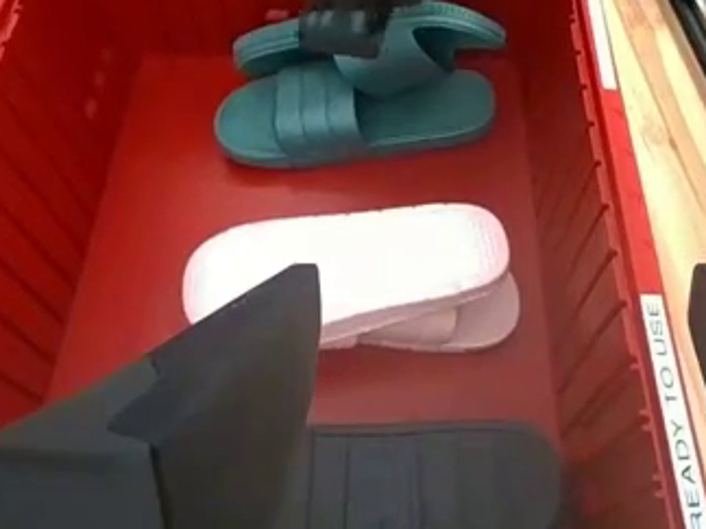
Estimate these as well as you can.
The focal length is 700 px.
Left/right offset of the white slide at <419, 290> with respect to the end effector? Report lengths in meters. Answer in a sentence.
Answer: Measured sideways from the fingers, the position of the white slide at <419, 290> is 0.032 m to the left.
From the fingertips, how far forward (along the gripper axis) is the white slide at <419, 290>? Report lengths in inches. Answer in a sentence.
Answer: The fingertips would draw even with the white slide at <419, 290> after a forward move of 13.1 in.
